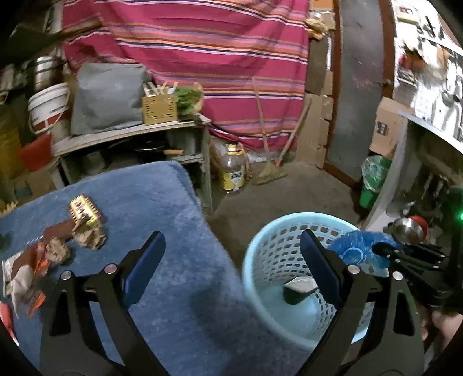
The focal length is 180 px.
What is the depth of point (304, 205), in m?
1.145
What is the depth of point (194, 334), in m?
0.139
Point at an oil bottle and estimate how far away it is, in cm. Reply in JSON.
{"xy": [232, 174], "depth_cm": 113.9}
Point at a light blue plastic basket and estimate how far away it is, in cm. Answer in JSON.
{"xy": [274, 260], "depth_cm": 34.3}
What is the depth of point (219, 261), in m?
0.232
